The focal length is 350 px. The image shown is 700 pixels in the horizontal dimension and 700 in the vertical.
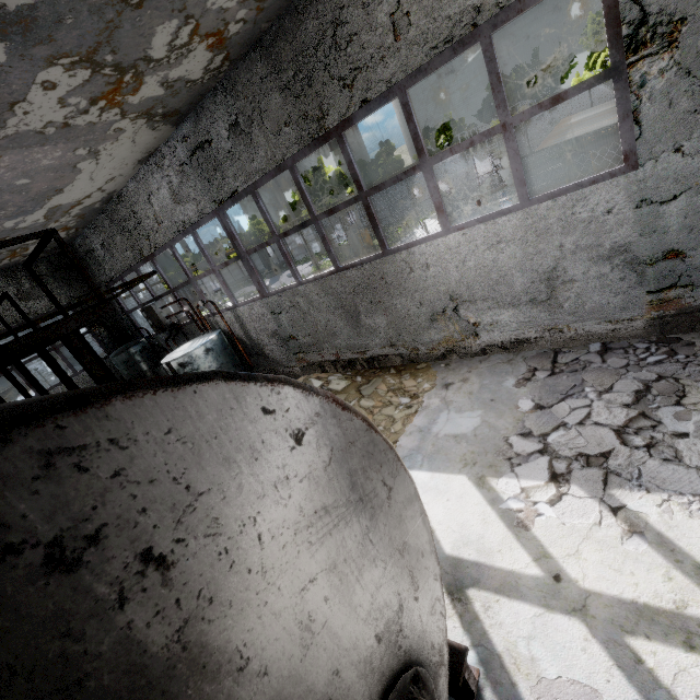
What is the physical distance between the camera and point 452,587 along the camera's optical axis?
3643mm

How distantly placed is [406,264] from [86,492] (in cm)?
663

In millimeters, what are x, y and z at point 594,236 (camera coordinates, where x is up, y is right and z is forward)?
(1714, 3702, 5301)

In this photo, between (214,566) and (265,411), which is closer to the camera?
(214,566)

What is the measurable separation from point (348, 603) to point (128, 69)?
738 cm

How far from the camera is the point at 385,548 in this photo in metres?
2.18

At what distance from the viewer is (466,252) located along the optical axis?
20.8ft

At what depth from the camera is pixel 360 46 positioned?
5.45 meters

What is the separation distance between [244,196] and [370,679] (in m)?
8.62

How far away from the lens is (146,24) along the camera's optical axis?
15.1ft

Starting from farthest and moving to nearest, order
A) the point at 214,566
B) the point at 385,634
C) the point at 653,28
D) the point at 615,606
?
1. the point at 653,28
2. the point at 615,606
3. the point at 385,634
4. the point at 214,566

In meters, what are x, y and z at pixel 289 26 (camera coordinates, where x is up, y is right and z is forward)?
(5.34, -1.00, 5.79)

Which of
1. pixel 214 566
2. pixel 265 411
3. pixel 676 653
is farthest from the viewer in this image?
pixel 676 653

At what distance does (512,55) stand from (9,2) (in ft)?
327

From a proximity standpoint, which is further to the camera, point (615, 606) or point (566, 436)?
point (566, 436)

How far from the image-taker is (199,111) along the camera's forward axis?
7.46 meters

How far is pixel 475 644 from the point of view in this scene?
3148 millimetres

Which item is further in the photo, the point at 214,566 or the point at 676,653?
the point at 676,653

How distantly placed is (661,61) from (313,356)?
826 cm

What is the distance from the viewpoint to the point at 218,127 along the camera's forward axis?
746 centimetres

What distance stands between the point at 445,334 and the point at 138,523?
6.92m

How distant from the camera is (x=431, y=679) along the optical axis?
2334 mm

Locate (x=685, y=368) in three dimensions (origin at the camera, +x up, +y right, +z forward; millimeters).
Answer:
(-248, 4606, 4809)
